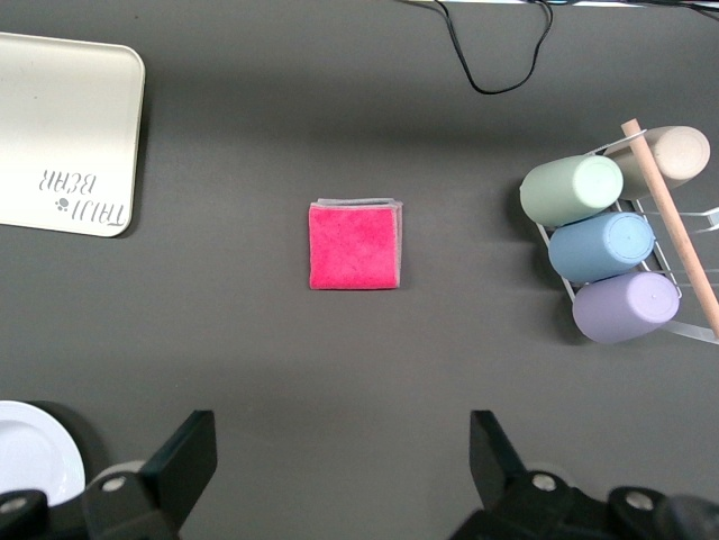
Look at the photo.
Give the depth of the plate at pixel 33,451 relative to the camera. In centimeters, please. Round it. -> 63
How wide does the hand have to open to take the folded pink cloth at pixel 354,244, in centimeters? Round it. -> 12
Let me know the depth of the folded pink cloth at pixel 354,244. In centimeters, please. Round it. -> 58
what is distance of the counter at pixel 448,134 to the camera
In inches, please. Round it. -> 23
